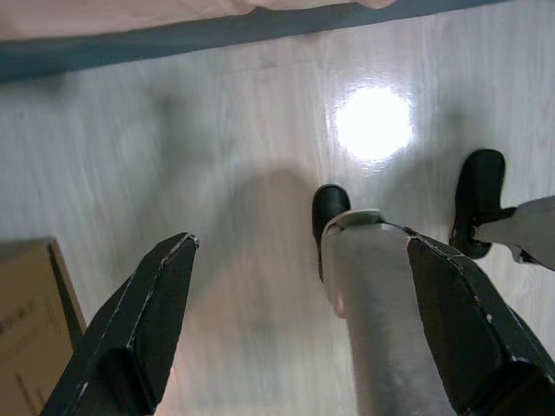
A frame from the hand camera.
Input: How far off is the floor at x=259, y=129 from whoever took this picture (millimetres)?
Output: Somewhere near 627 millimetres.
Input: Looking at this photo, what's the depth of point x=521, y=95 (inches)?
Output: 23.2 inches.
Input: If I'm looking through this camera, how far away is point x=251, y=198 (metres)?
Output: I'd say 0.651 metres.
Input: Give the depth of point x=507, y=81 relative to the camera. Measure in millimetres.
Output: I'd say 585 millimetres.
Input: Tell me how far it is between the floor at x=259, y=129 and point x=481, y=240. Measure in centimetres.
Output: Roughly 41.6 centimetres.
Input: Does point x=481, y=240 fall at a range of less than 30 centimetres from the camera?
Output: no
